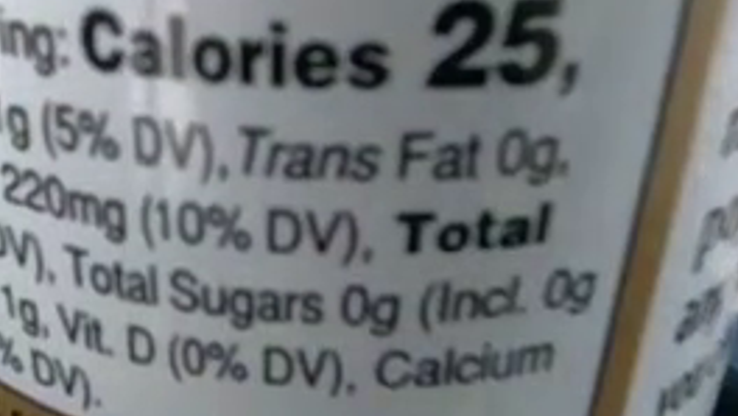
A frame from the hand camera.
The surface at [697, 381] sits 7 centimetres from the camera.
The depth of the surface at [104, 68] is 5 centimetres.
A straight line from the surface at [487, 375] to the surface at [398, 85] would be 2 centimetres long.
